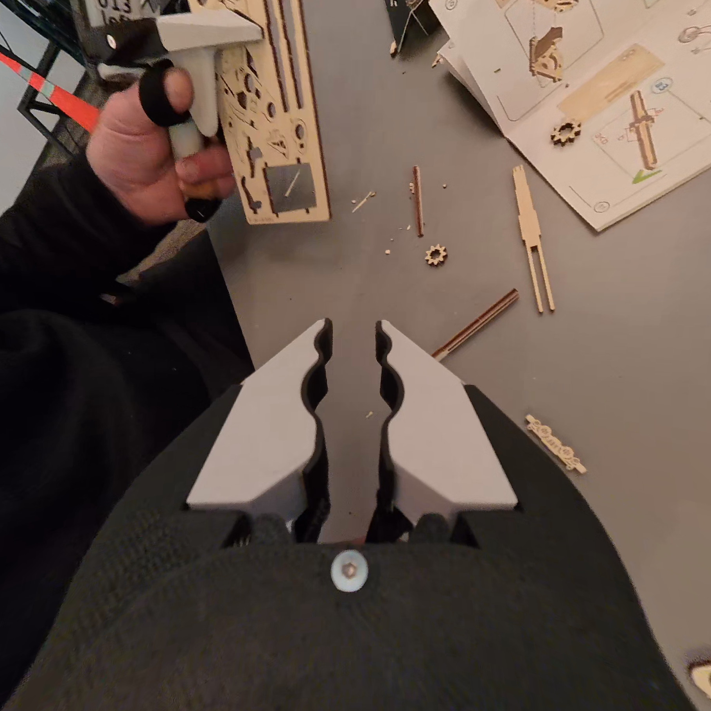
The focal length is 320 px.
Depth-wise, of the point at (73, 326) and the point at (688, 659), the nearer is the point at (688, 659).
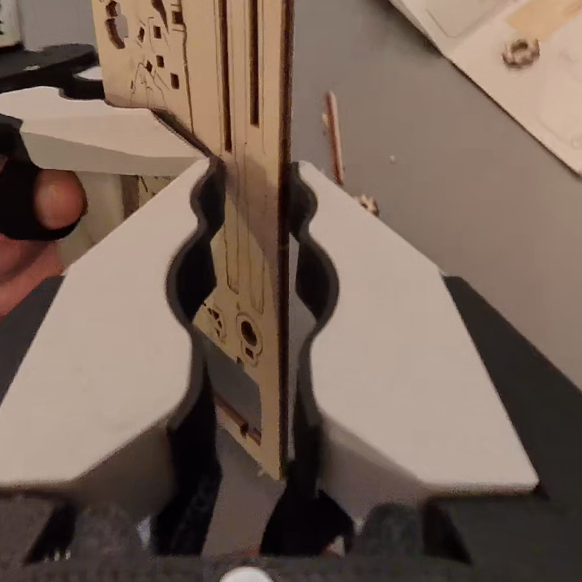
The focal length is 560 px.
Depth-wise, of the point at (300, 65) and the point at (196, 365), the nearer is the point at (196, 365).
